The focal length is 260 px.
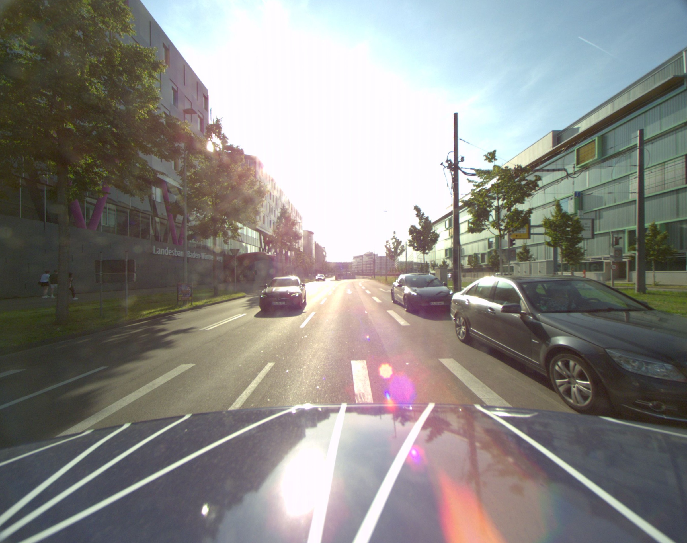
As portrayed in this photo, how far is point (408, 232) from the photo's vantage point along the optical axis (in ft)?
67.1

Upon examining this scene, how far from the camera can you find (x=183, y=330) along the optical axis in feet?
27.3

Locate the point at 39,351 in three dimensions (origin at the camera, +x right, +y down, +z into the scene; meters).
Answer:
(-7.25, 1.92, 6.21)

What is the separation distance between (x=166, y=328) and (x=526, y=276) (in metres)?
27.2

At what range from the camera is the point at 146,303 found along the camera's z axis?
48.8 ft

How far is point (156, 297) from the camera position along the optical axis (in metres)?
17.9

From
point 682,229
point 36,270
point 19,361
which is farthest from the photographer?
point 682,229

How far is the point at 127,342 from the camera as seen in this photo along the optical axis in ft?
22.9

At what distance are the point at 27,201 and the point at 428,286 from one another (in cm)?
2657

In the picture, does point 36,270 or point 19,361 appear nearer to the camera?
point 19,361

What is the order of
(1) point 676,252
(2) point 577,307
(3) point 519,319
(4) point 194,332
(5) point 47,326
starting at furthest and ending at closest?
1. (1) point 676,252
2. (5) point 47,326
3. (4) point 194,332
4. (2) point 577,307
5. (3) point 519,319

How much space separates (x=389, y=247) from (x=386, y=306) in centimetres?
2070

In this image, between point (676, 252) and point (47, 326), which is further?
point (676, 252)

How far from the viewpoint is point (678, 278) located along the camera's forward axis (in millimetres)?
29339

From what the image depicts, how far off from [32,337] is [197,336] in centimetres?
443

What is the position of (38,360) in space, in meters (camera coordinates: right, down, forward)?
(-6.61, 1.94, 5.64)

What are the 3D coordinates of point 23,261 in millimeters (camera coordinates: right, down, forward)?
(-19645, -605, 16005)

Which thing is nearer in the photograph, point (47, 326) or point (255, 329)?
point (255, 329)

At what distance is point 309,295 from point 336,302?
501cm

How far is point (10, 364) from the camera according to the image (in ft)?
17.8

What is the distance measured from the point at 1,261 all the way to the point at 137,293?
7.45 m

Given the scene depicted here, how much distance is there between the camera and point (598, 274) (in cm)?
3427

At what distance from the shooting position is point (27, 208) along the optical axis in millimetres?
17719
